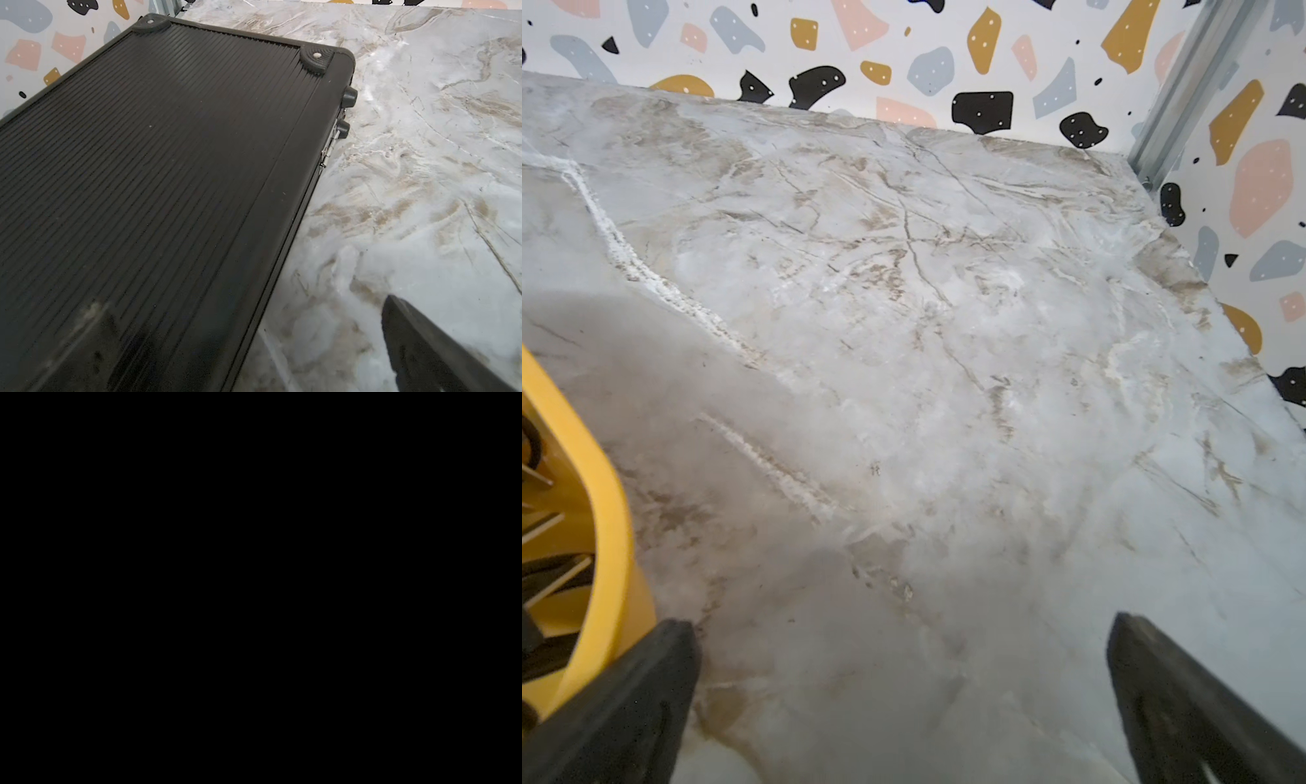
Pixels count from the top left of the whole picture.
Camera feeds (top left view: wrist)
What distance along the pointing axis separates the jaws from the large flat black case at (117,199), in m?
About 0.059 metres.
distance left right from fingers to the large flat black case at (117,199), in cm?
7.0 centimetres to the left.
